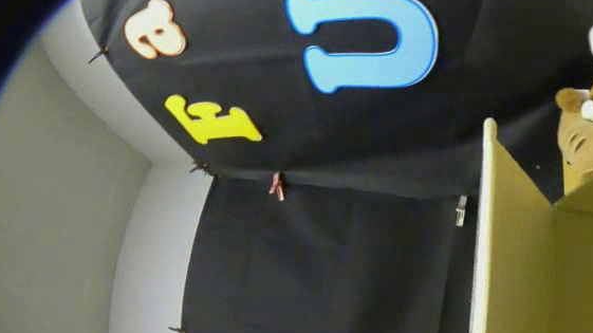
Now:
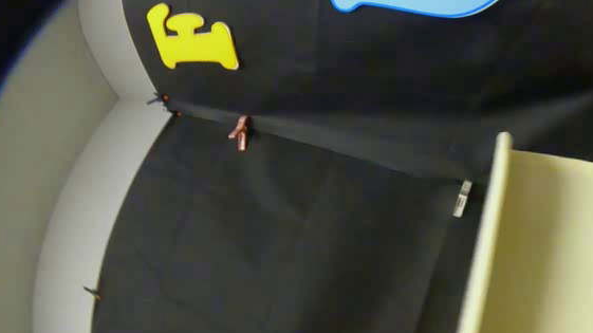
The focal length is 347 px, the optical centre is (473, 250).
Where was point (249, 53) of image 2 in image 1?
[268, 128]
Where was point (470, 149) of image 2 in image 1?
[459, 171]
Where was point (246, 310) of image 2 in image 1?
[310, 322]
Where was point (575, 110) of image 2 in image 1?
[535, 122]
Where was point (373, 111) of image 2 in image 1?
[376, 155]
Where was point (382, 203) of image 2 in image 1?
[400, 225]
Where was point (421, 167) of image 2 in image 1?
[424, 191]
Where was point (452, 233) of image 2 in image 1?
[458, 240]
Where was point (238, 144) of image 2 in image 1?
[278, 196]
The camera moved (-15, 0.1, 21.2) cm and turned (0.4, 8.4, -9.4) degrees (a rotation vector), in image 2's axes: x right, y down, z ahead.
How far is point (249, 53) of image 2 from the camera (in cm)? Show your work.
In image 1: (268, 128)
Lens distortion: too large to triangulate
Estimated depth: about 55.4 cm
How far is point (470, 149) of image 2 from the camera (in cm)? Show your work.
In image 1: (459, 171)
Lens distortion: too large to triangulate
Estimated depth: about 88.1 cm
